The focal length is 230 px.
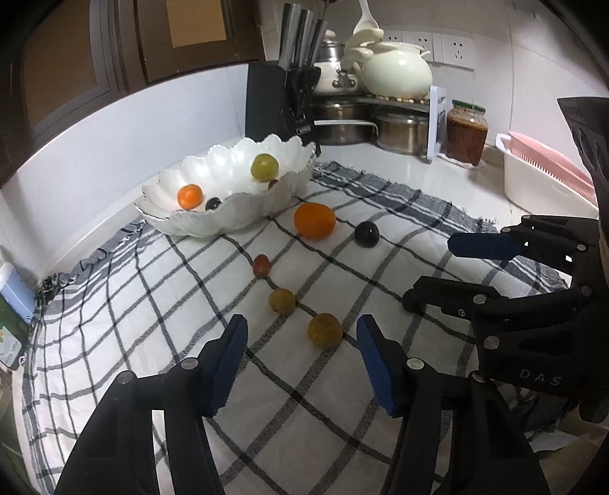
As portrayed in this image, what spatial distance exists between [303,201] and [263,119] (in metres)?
0.220

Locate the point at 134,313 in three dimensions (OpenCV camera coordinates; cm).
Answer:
(-19.0, 6.3, 21.2)

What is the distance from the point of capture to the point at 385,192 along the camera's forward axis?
1.073ft

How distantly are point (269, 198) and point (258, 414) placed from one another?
20.8cm

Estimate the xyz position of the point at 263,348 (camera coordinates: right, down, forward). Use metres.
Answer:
(-0.030, 0.071, 0.175)

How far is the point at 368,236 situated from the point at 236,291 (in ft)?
0.478

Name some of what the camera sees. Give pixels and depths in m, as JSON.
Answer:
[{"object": "white scalloped bowl", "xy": [244, 213], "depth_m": 0.244}, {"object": "red fruit", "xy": [262, 265], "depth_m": 0.229}, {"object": "checked cloth", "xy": [152, 297], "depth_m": 0.228}]

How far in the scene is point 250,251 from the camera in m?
0.264

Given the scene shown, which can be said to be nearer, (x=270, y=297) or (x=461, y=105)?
(x=270, y=297)

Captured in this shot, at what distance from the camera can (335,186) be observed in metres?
0.356

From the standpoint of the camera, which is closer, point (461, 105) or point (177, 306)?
point (177, 306)

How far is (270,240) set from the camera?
27.5 centimetres

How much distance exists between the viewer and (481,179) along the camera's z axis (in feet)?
1.165

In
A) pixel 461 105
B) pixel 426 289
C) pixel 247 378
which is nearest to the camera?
pixel 426 289

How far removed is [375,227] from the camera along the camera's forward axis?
23.8 centimetres

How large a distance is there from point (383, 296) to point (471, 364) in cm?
10.0

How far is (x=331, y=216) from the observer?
253 millimetres

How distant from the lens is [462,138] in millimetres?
366
